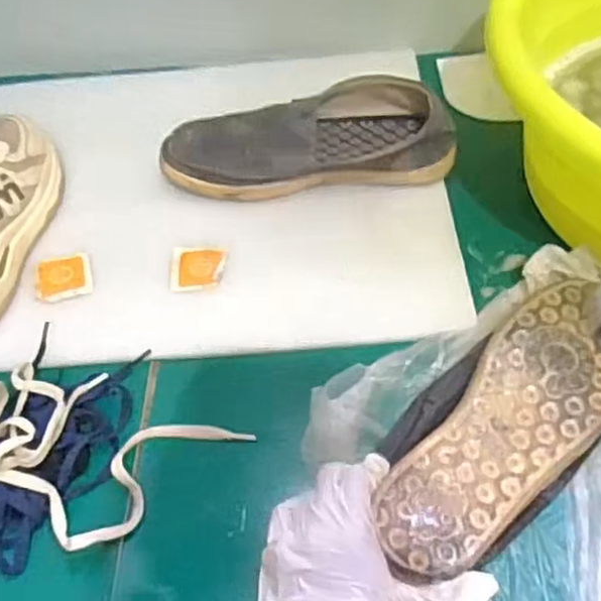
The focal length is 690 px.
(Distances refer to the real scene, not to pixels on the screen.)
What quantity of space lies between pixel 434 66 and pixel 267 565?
556 mm

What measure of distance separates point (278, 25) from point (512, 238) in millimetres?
402

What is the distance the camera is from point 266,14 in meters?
0.802

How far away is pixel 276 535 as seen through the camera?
44.3 cm

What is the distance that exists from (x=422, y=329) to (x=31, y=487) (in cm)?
31.4

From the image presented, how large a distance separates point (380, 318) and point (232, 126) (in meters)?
0.224

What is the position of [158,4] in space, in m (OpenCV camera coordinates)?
(-0.162, -0.339, 0.782)

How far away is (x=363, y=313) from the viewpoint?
1.895 feet

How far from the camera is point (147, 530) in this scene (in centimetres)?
47.9

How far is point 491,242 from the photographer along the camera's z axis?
0.606 metres

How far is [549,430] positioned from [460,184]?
27.2 cm

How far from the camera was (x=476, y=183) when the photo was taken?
0.651 metres

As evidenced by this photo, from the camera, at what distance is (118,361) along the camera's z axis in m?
0.554

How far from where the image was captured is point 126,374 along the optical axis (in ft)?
1.805

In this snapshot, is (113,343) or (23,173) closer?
(113,343)

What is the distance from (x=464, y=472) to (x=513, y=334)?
11.5cm

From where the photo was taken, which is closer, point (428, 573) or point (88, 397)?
point (428, 573)

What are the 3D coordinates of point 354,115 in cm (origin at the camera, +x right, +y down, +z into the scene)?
(5.0, -17.0, 62.7)

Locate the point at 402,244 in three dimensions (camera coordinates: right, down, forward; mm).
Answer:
(91, -50, 608)

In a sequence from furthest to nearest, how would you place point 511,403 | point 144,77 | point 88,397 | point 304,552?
1. point 144,77
2. point 88,397
3. point 511,403
4. point 304,552

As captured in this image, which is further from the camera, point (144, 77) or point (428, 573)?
point (144, 77)

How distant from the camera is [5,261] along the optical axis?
0.589m

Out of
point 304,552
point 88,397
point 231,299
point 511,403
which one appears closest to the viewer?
point 304,552
